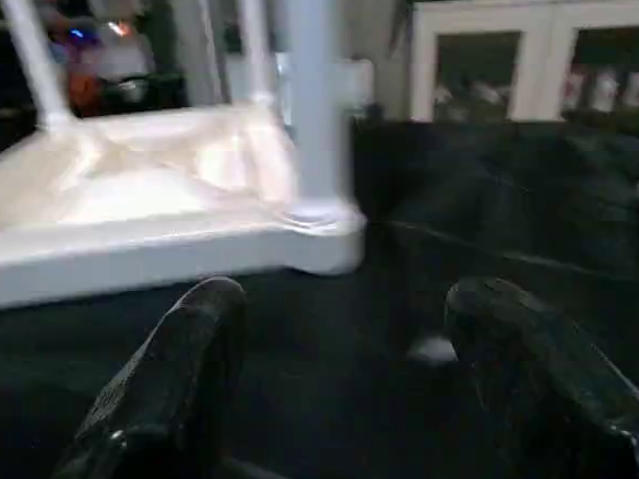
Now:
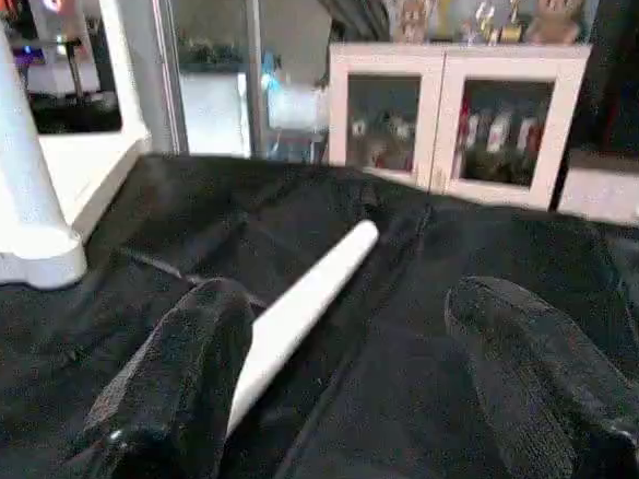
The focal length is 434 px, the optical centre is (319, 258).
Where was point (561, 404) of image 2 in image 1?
on the gripper
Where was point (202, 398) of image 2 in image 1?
on the gripper
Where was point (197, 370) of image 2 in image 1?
on the gripper
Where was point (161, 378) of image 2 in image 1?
on the gripper
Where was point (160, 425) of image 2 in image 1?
on the gripper
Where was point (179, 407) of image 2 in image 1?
on the gripper
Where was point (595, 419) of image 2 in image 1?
on the gripper
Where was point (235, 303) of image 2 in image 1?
on the gripper
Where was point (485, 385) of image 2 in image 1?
on the gripper
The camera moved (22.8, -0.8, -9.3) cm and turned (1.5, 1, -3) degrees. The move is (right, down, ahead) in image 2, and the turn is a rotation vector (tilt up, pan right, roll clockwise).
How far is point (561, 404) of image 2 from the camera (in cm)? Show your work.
In image 1: it moves with the camera, so can't triangulate
Depth by eye ~ 6.4 cm
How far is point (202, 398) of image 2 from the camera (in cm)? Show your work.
In image 1: it moves with the camera, so can't triangulate
Depth by eye ~ 6.8 cm
